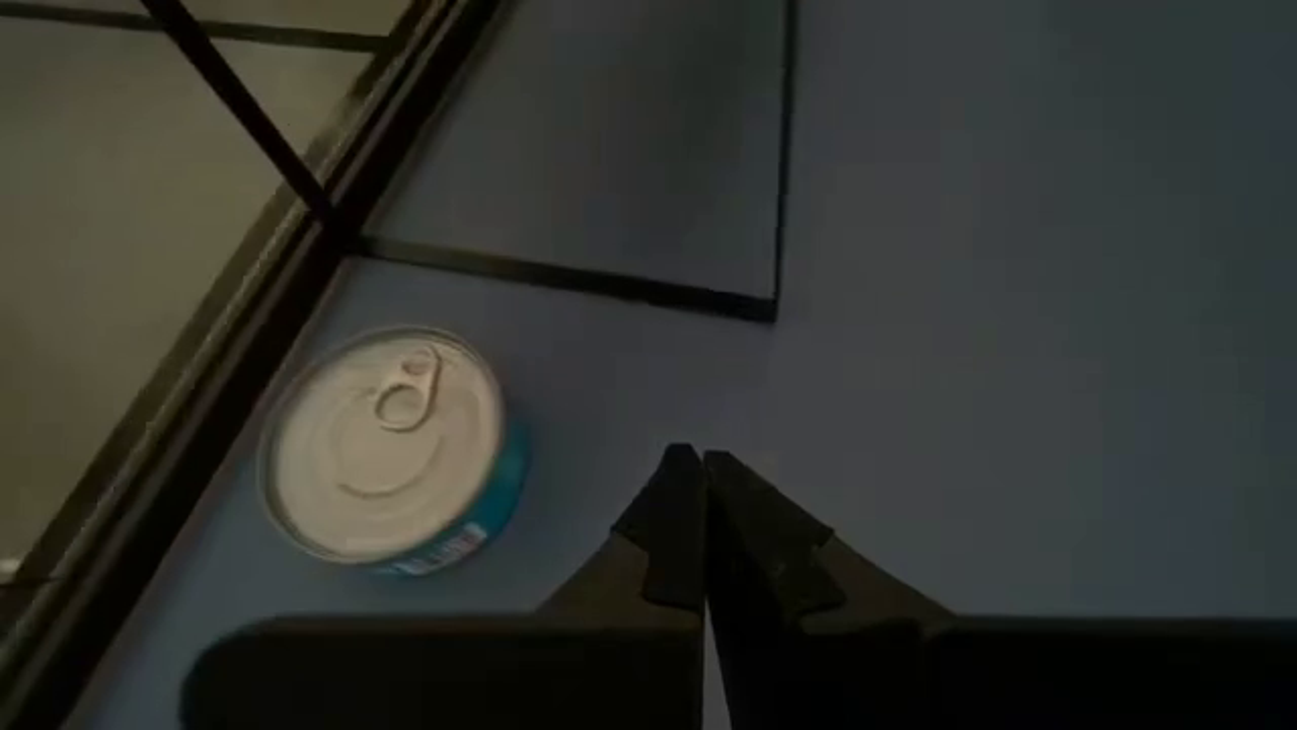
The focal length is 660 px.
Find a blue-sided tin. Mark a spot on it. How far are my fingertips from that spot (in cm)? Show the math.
Where the fingertips would meet: pixel (713, 485), depth ≈ 11.0 cm
Blue-sided tin: pixel (394, 447), depth ≈ 22.3 cm
Ahead = object depth − fingertip depth = 22.3 − 11.0 = 11.3 cm
Right of the fingertips ≈ -9.8 cm
Down from the fingertips ≈ 0.7 cm
Total distance = √(ahead² + right² + down²) = √(11.3² + (-9.8)² + 0.7²) = 15.0 cm
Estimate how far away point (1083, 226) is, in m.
0.259
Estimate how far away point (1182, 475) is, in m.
0.211
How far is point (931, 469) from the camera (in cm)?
22.4
